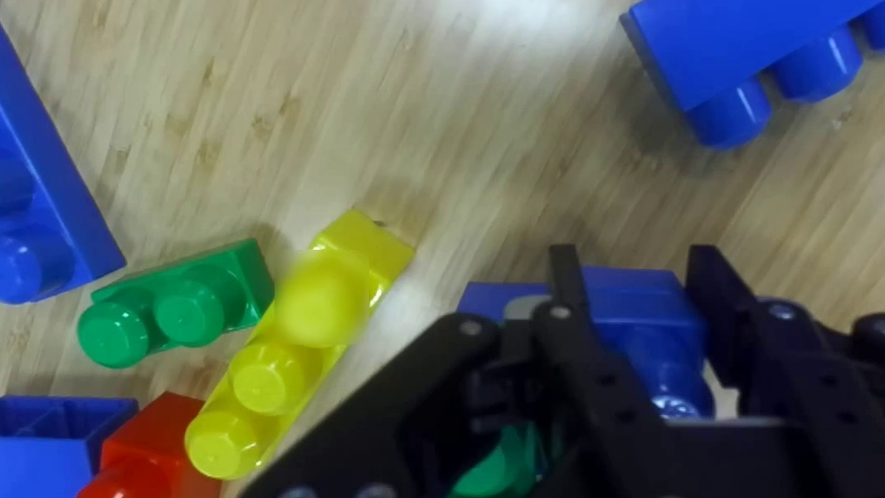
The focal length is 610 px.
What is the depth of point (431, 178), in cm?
23.5
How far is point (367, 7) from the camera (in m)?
0.220
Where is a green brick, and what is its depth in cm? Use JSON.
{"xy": [201, 297], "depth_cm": 21.2}
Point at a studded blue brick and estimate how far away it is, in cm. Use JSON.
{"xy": [54, 430], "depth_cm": 25.0}
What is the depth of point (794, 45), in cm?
18.7
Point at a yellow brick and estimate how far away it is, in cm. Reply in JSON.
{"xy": [352, 261], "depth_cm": 20.4}
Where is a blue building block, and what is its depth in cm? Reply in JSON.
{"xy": [751, 17], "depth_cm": 18.6}
